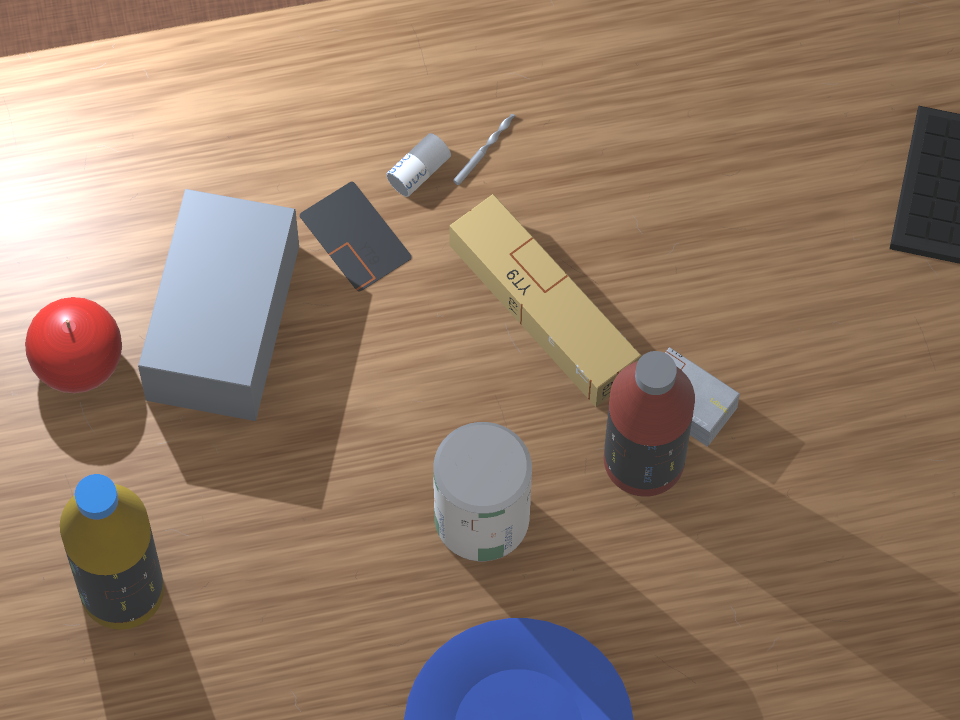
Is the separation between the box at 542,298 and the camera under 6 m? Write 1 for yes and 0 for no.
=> 1
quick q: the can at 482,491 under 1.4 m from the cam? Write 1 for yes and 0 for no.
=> 0
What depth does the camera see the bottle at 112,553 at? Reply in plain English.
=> I'd estimate 2.37 m.
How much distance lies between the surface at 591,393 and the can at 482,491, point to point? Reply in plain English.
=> About 0.17 m apart.
